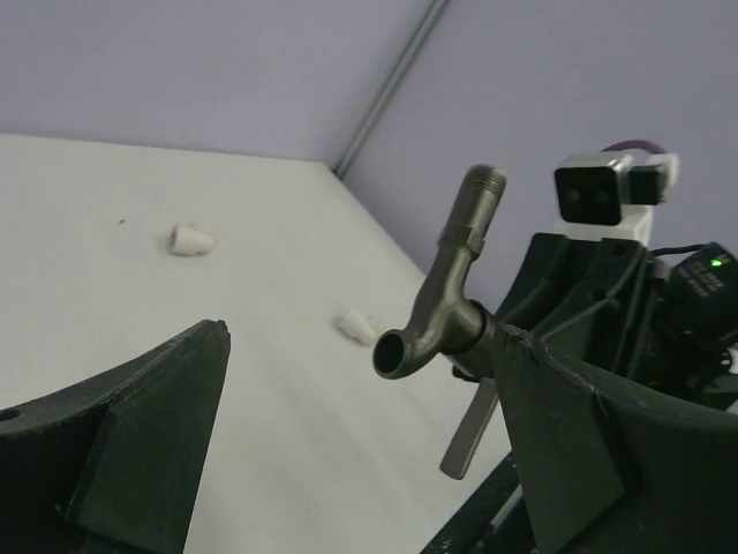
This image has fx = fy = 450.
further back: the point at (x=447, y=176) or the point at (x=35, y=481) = the point at (x=447, y=176)
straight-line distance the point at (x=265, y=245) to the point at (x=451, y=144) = 17.1 inches
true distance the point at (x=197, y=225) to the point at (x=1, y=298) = 9.1 inches
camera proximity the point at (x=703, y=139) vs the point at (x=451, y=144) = the point at (x=703, y=139)
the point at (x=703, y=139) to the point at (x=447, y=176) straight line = 16.5 inches
